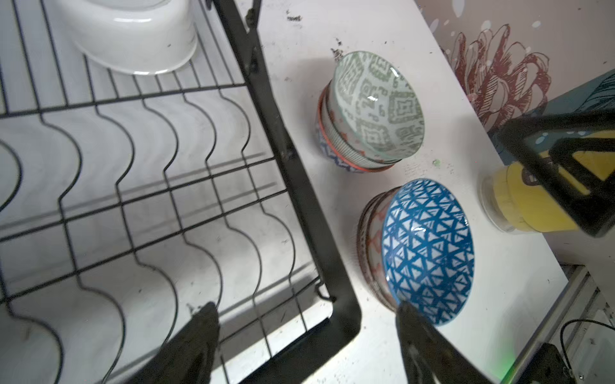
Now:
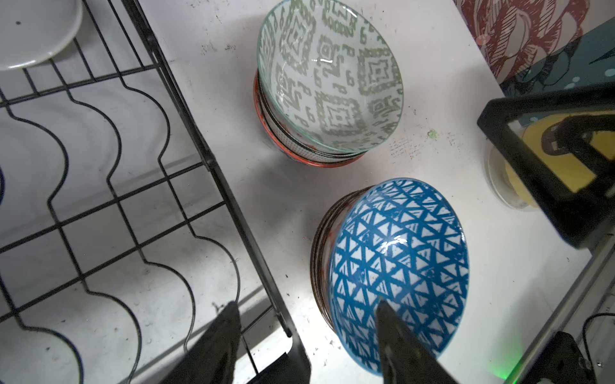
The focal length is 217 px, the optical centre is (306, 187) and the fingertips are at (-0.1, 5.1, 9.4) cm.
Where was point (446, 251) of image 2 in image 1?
[456, 242]
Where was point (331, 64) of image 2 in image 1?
[368, 99]
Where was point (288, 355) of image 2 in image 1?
[330, 320]
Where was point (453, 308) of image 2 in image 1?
[463, 285]
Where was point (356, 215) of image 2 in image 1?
[387, 210]
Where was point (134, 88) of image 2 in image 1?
[227, 98]
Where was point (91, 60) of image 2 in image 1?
[199, 75]
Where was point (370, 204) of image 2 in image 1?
[399, 201]
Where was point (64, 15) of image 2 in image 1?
[186, 43]
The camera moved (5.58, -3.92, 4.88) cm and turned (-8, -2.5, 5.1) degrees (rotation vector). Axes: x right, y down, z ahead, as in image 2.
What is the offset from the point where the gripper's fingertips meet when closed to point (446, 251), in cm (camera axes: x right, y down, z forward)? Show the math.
In image 1: (456, 242)
Lens distortion: small
Without the rotation = (456, 242) rotated by (8, 2.5, -5.1) degrees = (470, 198)
Parallax in y = 198 - 251 = -53 px
Pixels from centre = 198 - 187 = 11 px
Depth = (focal length × move down - pixels from centre × move ahead) / parallax = (217 × (-3.92) - 11 × 4.88) / (-53) = (-850.64 - 53.68) / (-53) = -904.32 / (-53) = 17.1 cm
Right of the camera ≈ 11.1 cm
Down from the camera ≈ 4.8 cm
From the fingertips = (right, down, depth) - fingertips = (11.1, 4.8, 17.1) - (-0.1, 5.1, 9.4) = (11.2, -0.3, 7.7) cm
Between the fingers? no
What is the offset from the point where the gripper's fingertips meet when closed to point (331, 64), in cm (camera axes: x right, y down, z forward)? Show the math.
In image 1: (368, 99)
Lens distortion: small
Without the rotation = (368, 99) rotated by (8, 2.5, -5.1) degrees = (373, 54)
Parallax in x = 373 - 331 = 42 px
Pixels from centre = 373 - 306 = 67 px
Depth = (focal length × move right - pixels from centre × move ahead) / parallax = (217 × 5.58 - 67 × 4.88) / 42 = (1210.86 - 326.96) / 42 = 883.9 / 42 = 21.0 cm
Right of the camera ≈ 2.4 cm
Down from the camera ≈ -11.1 cm
From the fingertips = (right, down, depth) - fingertips = (2.4, -11.1, 21.0) - (-0.1, 5.1, 9.4) = (2.5, -16.2, 11.6) cm
Between the fingers? no
